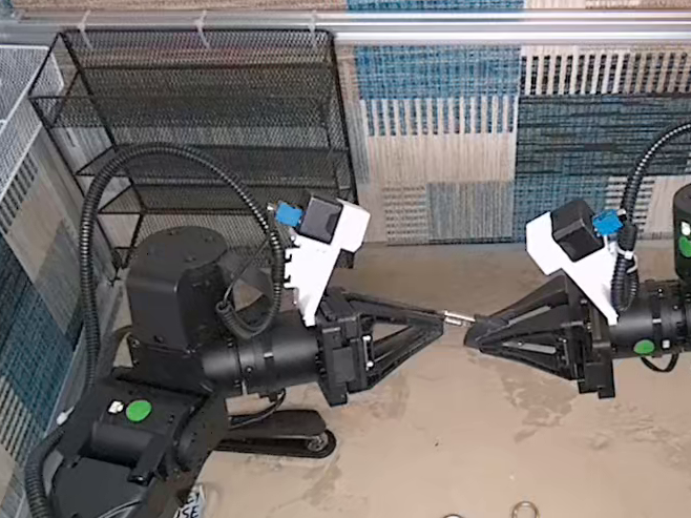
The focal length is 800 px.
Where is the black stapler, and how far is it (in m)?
(320, 442), 1.001 m
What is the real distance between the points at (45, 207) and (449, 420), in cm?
63.5
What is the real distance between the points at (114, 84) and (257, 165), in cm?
21.2
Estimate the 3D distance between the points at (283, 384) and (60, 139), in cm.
73.3
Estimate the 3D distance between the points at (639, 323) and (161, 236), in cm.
34.1
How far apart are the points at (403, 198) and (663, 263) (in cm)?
41.1
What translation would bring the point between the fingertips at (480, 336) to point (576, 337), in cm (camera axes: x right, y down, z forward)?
7.0, 0.0, -4.4
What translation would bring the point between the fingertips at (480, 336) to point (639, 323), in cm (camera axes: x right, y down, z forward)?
11.6, -1.1, -4.6
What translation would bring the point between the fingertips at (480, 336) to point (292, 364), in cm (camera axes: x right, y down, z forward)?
-13.7, 1.9, -6.0
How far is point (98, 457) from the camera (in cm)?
47.9
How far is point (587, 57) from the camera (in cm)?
104.9
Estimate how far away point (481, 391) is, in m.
1.071
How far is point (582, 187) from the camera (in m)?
1.202
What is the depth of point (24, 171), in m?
0.869
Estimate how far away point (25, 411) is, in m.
1.035
